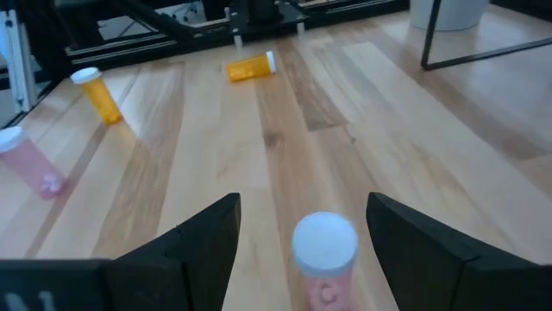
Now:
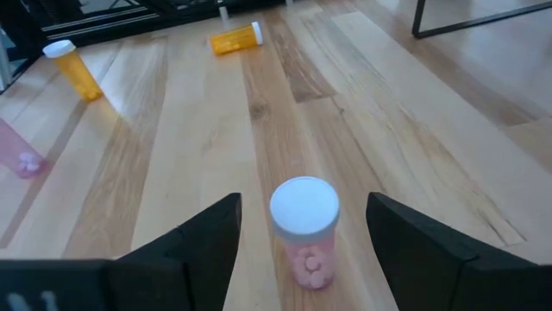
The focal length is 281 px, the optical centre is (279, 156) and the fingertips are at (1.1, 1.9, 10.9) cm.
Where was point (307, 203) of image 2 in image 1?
[326, 239]
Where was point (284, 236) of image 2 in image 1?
[304, 270]
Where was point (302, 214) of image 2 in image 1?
[321, 251]
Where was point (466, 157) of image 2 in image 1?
[476, 189]
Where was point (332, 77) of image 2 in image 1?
[343, 106]
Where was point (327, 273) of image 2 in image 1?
[343, 306]
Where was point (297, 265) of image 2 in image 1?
[314, 296]
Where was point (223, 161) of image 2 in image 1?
[239, 187]
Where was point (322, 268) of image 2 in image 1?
[337, 299]
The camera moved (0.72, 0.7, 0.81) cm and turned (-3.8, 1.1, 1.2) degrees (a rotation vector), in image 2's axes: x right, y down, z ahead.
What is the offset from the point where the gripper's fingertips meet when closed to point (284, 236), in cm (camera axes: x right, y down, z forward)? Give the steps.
Same point in image 1: (304, 270)
Lens distortion: small
Corrected for the turn = (304, 270) rotated by (3.8, -1.1, -1.2) degrees = (300, 248)
Disparity in x = 300 - 284 = 16 px
Pixels from centre = 300 - 279 = 21 px
Depth = (focal length * move right - pixels from centre * move ahead) / disparity = (281 * 0.72 - 21 * 0.81) / 16 = (202.32 - 17.01) / 16 = 185.31 / 16 = 11.6 cm
Right of the camera = (x - centre x) * depth / focal length = (284 - 279) * 11.6 / 281 = 0.2 cm
Down from the camera = (y - centre y) * depth / focal length = (236 - 156) * 11.6 / 281 = 3.3 cm
From the fingertips = (right, down, depth) - fingertips = (0.2, 3.3, 11.6) - (1.1, 1.9, 10.9) = (-0.9, 1.4, 0.7) cm
Between the fingers? maybe
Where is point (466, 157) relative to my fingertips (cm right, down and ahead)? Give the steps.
Same point in image 1: (476, 189)
Lens distortion: small
Corrected for the turn = (476, 189) rotated by (3.8, -1.1, -1.2) degrees = (468, 166)
Disparity in y = 166 - 157 = 9 px, too small to triangulate
Depth: about 18.8 cm
Right of the camera = (x - centre x) * depth / focal length = (466 - 279) * 18.8 / 281 = 12.5 cm
Down from the camera = (y - centre y) * depth / focal length = (157 - 156) * 18.8 / 281 = 0.1 cm
From the fingertips = (right, down, depth) - fingertips = (12.5, 0.1, 18.8) - (1.1, 1.9, 10.9) = (11.4, -1.8, 7.9) cm
Between the fingers? no
